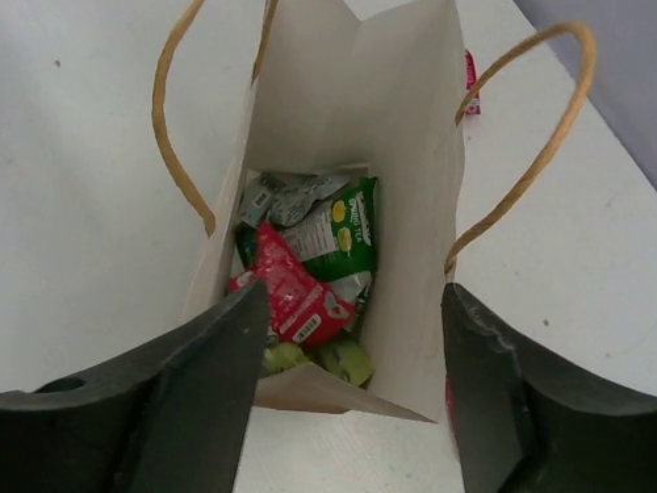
<question>side-to-side offset of the red snack packet located at (306,312) from fingertips
(Unit: cm)</question>
<answer>left by 4.5 centimeters</answer>
<question>Going 29 centimeters along the direction the fingers point: short of the red snack packet located at (306,312) still? (yes/no)</question>
<answer>no</answer>
<question>Sideways distance, fingertips to the bag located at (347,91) (cm)?</question>
<answer>left by 1.3 centimeters</answer>
